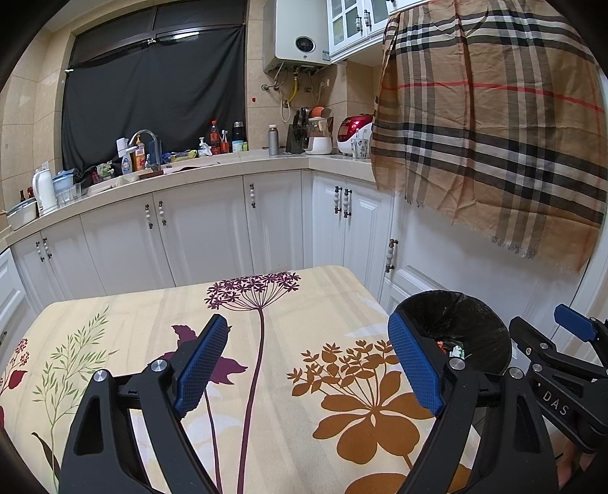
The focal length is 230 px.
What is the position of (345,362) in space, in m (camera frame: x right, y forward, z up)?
(0.045, 0.251, -0.126)

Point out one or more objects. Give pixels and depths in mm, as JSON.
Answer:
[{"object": "bin", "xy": [475, 315], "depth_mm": 423}, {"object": "counter", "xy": [160, 315], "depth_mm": 320}]

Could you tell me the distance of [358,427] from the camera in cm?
17.6

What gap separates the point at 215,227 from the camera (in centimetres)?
105.6

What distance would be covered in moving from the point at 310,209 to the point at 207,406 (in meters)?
1.120

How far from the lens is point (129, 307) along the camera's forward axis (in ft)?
1.088

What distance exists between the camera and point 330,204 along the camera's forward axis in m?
1.043

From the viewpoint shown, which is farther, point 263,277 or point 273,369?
point 263,277

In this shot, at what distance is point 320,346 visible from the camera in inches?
10.93

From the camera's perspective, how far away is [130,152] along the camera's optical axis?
95.1 centimetres

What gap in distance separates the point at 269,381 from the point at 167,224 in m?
0.977

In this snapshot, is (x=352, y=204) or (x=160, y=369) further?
(x=352, y=204)

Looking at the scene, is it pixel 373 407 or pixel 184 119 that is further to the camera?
pixel 184 119

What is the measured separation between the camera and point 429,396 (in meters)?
0.063

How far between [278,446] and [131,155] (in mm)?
1750

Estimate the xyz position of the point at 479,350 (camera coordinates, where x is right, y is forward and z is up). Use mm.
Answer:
(371, 368, -206)

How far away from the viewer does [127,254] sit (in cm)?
89.0

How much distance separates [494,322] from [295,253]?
106.9 centimetres
